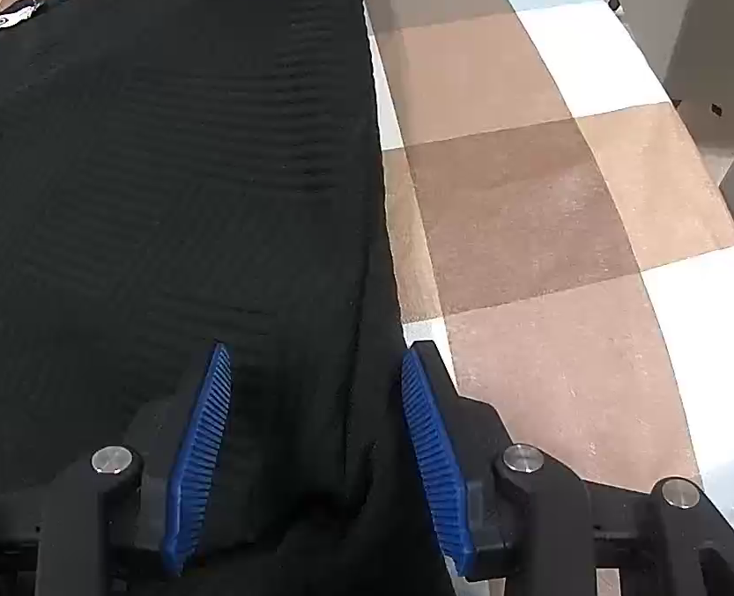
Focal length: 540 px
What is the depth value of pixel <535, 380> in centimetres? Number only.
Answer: 16.7
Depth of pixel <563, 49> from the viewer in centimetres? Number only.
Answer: 22.0
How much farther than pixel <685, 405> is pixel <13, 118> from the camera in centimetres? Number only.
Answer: 6.8
